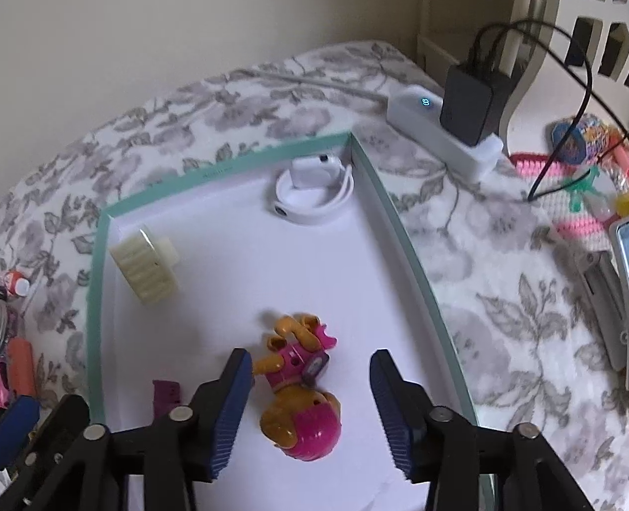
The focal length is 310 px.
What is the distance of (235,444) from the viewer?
6.17 inches

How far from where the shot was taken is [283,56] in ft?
1.28

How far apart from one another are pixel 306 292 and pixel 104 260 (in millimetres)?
171

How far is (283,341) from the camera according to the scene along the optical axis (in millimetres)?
176

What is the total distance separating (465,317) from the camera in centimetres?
18.7

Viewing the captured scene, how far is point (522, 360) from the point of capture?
16.7cm

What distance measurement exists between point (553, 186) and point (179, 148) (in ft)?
1.34

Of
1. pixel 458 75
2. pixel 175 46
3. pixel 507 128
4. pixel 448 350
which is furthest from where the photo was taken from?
pixel 175 46

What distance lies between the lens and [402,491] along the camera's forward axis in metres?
0.14

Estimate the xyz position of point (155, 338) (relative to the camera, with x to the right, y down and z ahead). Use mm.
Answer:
(-115, 59, 194)

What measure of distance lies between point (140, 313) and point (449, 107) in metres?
0.30

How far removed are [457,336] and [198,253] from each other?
0.645 feet

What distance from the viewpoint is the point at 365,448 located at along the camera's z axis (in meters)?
0.15

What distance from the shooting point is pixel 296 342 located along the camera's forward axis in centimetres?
16.3

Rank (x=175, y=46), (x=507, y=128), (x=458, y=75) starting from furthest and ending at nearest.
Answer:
(x=175, y=46)
(x=507, y=128)
(x=458, y=75)

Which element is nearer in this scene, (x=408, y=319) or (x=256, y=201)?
(x=408, y=319)

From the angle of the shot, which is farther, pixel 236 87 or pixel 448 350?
pixel 236 87

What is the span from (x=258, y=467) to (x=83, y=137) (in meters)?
0.50

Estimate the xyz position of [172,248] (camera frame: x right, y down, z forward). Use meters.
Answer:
(-0.112, -0.007, 0.224)

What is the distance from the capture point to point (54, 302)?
0.22 m

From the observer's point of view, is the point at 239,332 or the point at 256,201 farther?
the point at 256,201

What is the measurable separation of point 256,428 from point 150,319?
112mm

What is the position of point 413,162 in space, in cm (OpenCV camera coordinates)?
(8.9, -8.4, 25.6)
